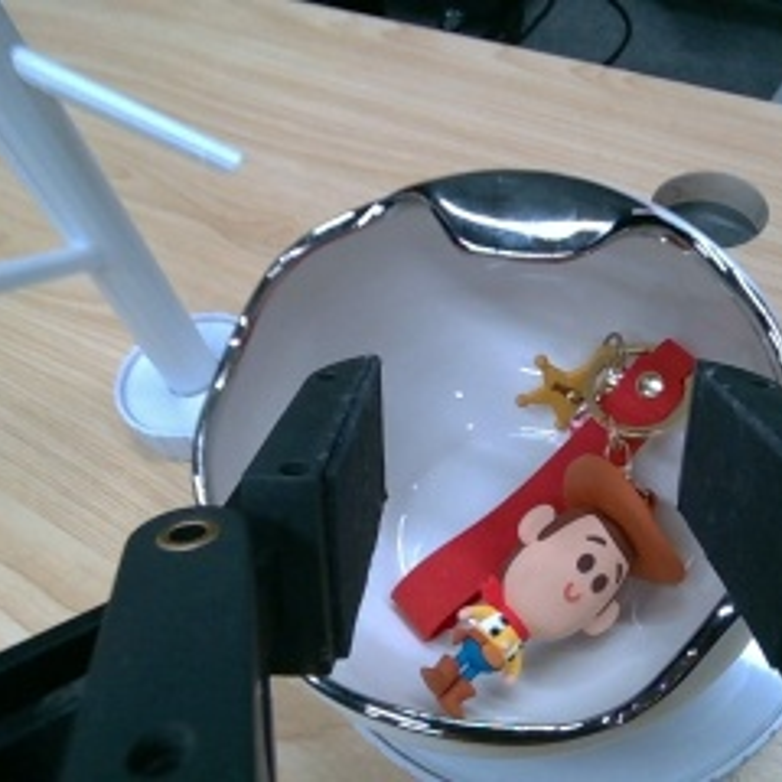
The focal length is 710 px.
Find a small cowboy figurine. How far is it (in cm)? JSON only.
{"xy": [597, 545], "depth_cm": 17.5}
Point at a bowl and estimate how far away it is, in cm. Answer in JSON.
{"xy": [542, 236], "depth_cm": 14.5}
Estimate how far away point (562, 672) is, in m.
0.17
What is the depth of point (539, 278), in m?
0.21
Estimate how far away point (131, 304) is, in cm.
22.4
